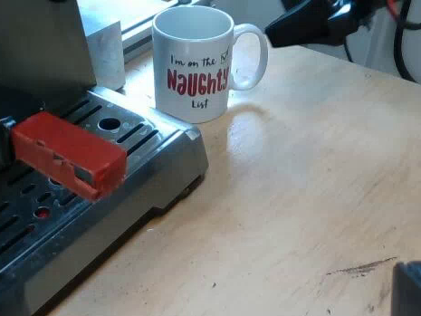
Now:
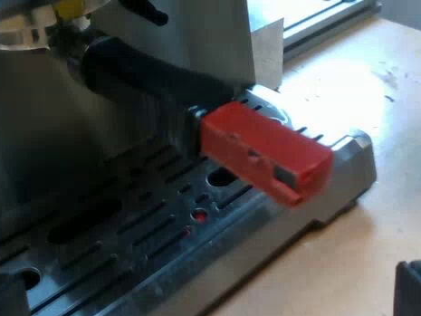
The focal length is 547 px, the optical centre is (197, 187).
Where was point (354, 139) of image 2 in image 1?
[185, 133]
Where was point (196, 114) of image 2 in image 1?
[7, 125]
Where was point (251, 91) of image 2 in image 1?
[92, 92]
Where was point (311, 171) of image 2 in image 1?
[106, 169]
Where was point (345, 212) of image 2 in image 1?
[183, 197]
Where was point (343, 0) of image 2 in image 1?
[179, 2]
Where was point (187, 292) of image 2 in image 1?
[33, 284]
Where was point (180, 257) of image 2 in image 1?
[24, 253]
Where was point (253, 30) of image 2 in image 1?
[88, 34]
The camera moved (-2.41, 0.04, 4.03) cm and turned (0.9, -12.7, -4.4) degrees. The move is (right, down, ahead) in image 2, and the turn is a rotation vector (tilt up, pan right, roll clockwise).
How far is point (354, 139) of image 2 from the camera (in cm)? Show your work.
Match in image 1: (185, 133)
Lens distortion: small
Corrected for the turn = (185, 133) rotated by (-0.9, 12.7, 4.4) degrees = (312, 145)
Disparity in x = 312 − 354 = -42 px
Pixels from centre = 312 − 197 = 115 px
Depth = (focal length × move right − pixels from centre × move ahead) ÷ disparity = (547 × (-2.41) − 115 × 4.03) ÷ (-42) = (-1318.27 − 463.45) ÷ (-42) = -1781.72 ÷ (-42) = 42.4 cm
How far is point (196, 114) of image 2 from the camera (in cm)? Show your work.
Match in image 1: (7, 125)
Lens distortion: small
Corrected for the turn = (7, 125) rotated by (-0.9, 12.7, 4.4) degrees = (140, 127)
Disparity in x = 140 − 196 = -56 px
Pixels from centre = 140 − 197 = -57 px
Depth = (focal length × move right − pixels from centre × move ahead) ÷ disparity = (547 × (-2.41) − (-57) × 4.03) ÷ (-56) = (-1318.27 − (-229.71)) ÷ (-56) = -1088.56 ÷ (-56) = 19.4 cm
